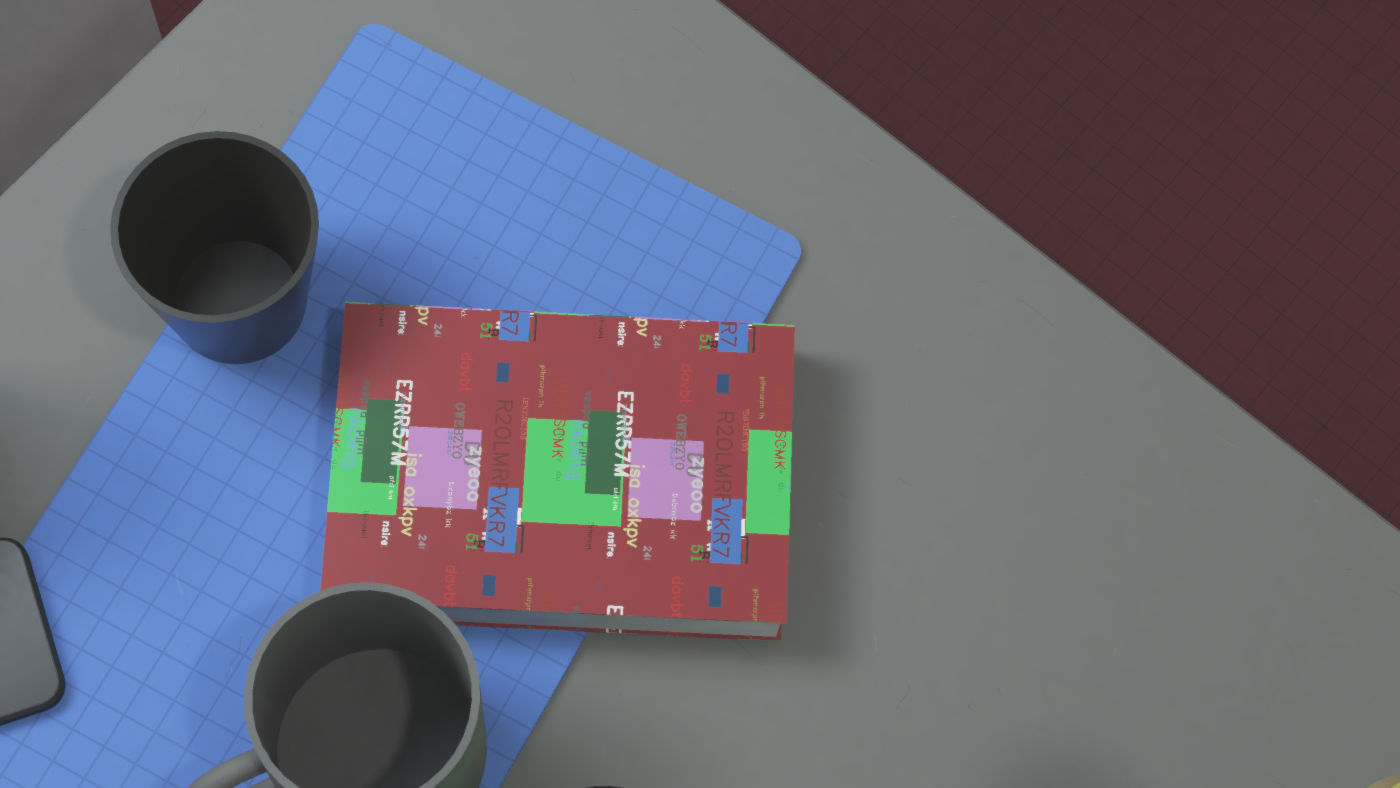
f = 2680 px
Query: camera to the spot at (957, 527) distance pls
Result: 1115 mm
Query: From where this photo was taken, how far away is the cup at (219, 242)?
Result: 1132 mm
Query: what depth is the spot at (1192, 630) at
Result: 1106 mm
